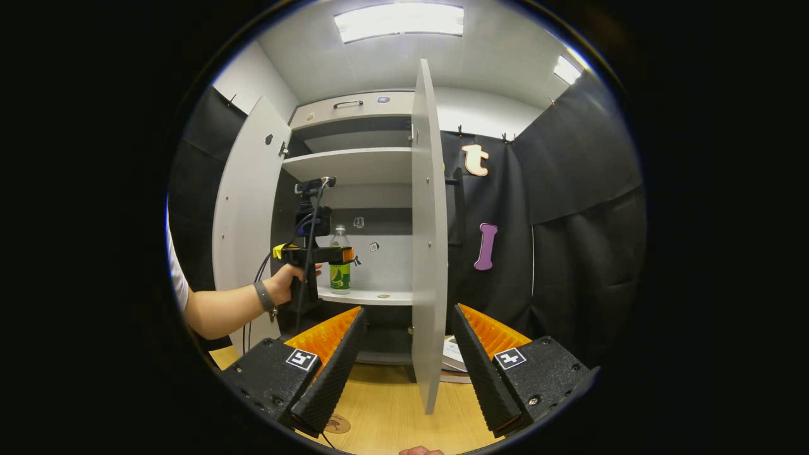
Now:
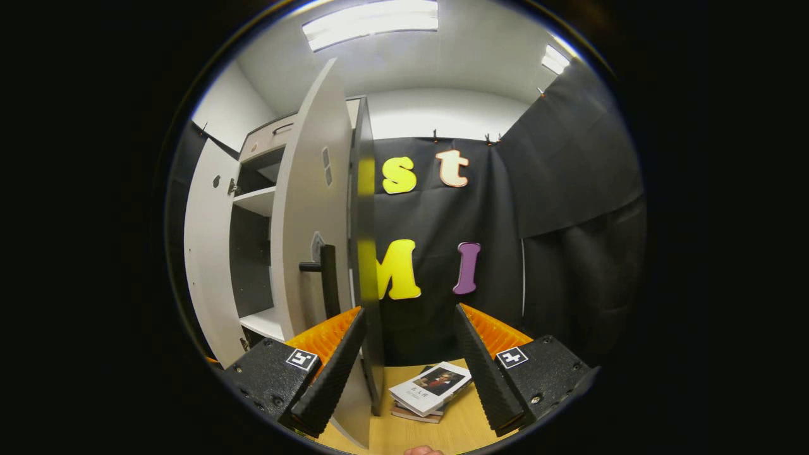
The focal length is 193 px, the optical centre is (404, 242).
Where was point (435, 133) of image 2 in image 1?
[460, 128]
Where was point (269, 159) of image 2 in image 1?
[322, 130]
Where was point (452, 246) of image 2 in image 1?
[475, 226]
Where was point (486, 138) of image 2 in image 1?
[503, 136]
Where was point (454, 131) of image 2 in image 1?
[476, 128]
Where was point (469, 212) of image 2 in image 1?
[488, 199]
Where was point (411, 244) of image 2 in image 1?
hidden
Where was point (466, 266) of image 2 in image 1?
[486, 245]
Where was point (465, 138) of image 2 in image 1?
[485, 135]
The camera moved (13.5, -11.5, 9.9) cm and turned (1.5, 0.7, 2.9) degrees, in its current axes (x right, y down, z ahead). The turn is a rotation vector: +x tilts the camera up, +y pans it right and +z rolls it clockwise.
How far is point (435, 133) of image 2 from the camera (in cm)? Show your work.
Same point in image 1: (460, 128)
Lens distortion: too large to triangulate
Depth ≈ 92.1 cm
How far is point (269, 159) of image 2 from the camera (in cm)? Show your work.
Same point in image 1: (322, 130)
Lens distortion: too large to triangulate
Depth ≈ 43.6 cm
